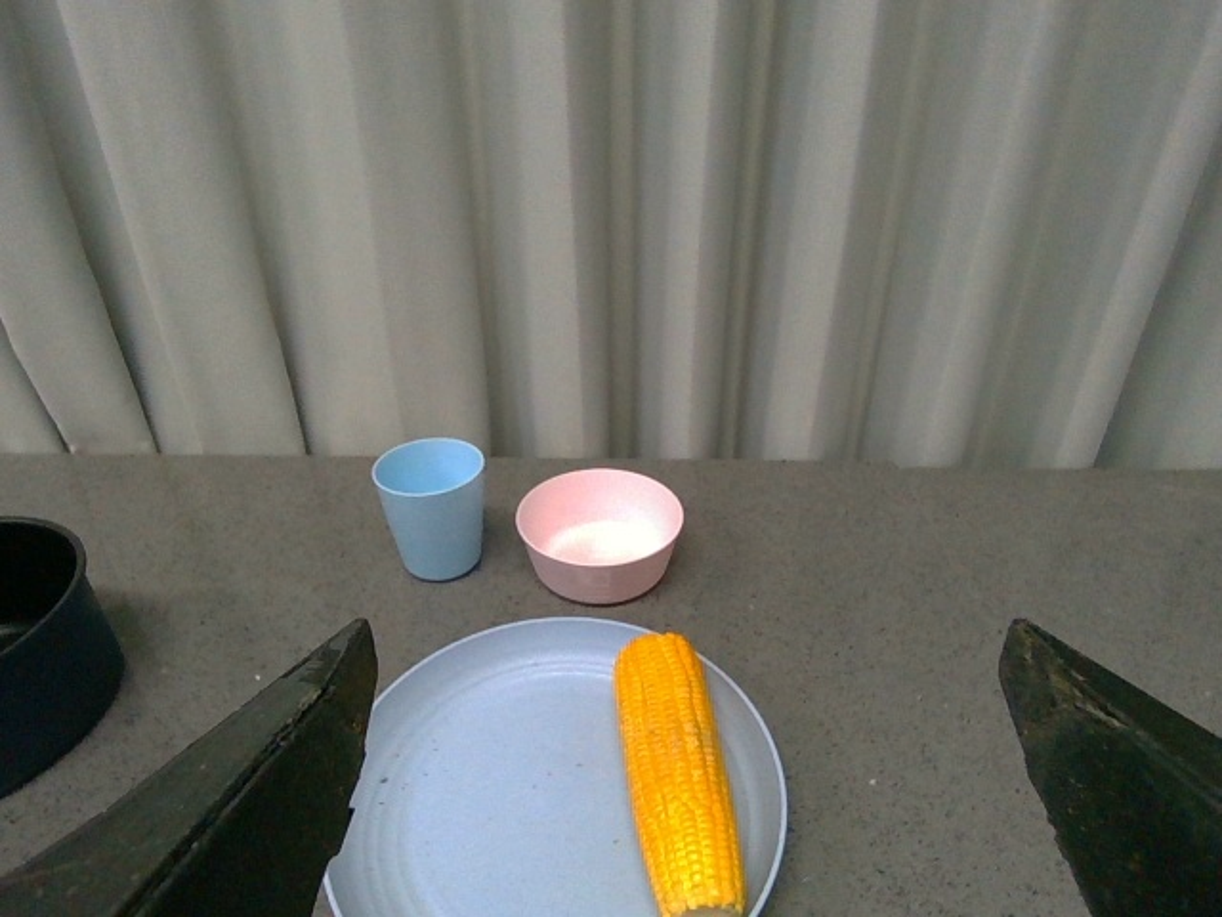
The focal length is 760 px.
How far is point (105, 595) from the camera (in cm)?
53.9
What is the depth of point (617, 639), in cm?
46.0
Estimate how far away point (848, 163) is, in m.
0.57
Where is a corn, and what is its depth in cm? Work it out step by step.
Location: (669, 726)
Endpoints: (628, 785), (724, 769)
Size in the image = sqrt((724 - 628)**2 + (785 - 769)**2) = 97 px
Real size ~ 4.6 cm
Distance from the camera = focal length * real size / size in the image = 760 * 4.6 / 97 = 36.0 cm
